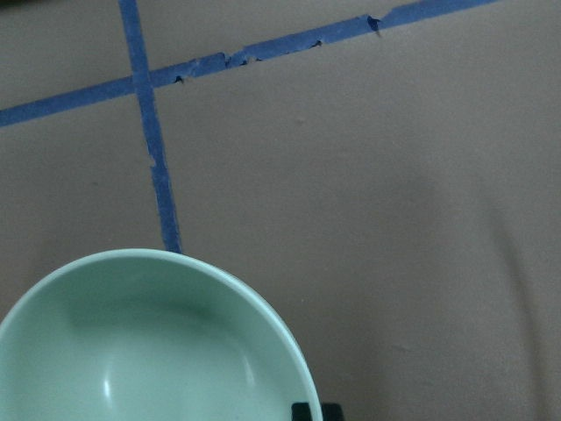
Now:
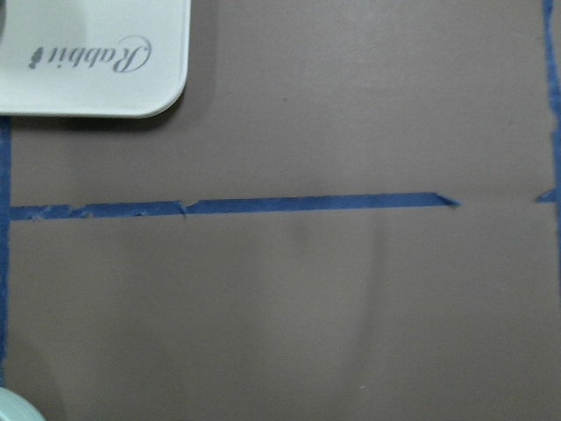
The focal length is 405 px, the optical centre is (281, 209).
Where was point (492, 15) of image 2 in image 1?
out of view
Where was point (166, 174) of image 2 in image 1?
out of view
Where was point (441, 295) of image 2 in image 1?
out of view
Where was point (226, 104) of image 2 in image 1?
out of view
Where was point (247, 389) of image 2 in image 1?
out of view
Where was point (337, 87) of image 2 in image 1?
out of view
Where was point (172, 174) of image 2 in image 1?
out of view
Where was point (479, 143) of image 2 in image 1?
out of view
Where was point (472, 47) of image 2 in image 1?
out of view
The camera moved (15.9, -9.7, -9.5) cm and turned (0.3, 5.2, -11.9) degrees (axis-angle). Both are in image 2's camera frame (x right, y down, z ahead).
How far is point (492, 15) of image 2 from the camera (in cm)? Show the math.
In image 1: out of view, so can't triangulate
Depth ≈ 31.3 cm
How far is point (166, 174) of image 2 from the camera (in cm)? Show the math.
In image 1: out of view, so can't triangulate
Depth ≈ 31.0 cm
